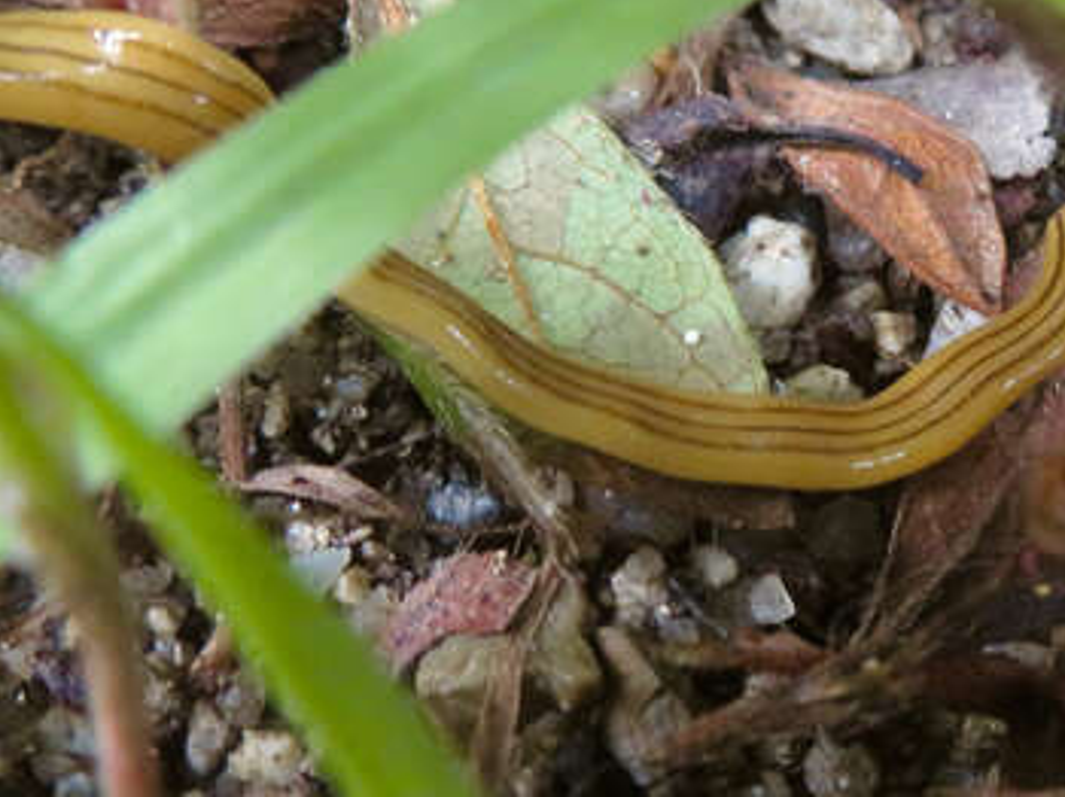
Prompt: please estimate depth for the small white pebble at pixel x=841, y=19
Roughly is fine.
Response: I'd estimate 6in.

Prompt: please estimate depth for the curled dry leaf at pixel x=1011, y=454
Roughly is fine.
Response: I'd estimate 5in.

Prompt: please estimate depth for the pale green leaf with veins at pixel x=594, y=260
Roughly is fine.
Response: I'd estimate 6in.

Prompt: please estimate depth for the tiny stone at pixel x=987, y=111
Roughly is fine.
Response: I'd estimate 6in.

